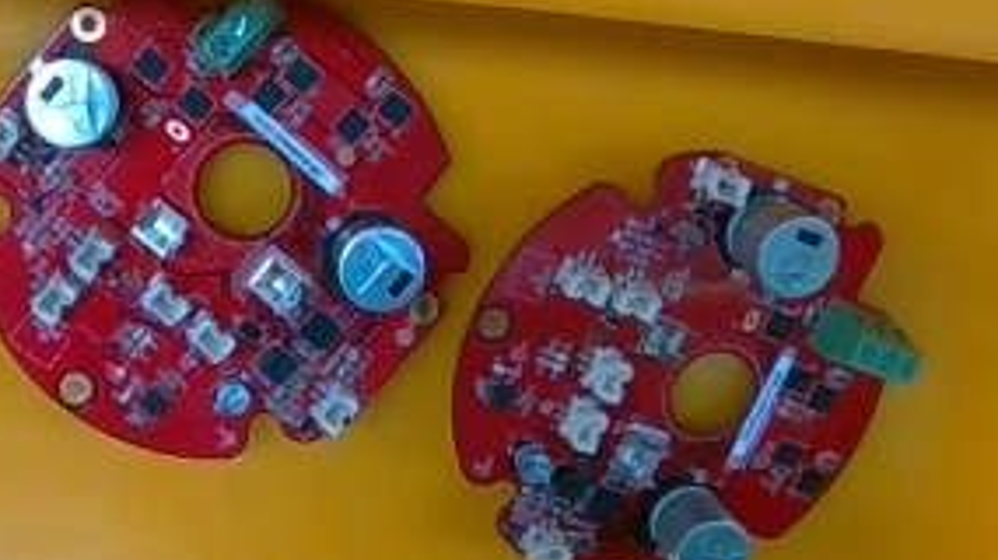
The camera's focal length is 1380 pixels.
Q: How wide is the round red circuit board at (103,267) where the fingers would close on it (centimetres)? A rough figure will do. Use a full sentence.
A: Edge to edge, the round red circuit board at (103,267) spans 9 cm.
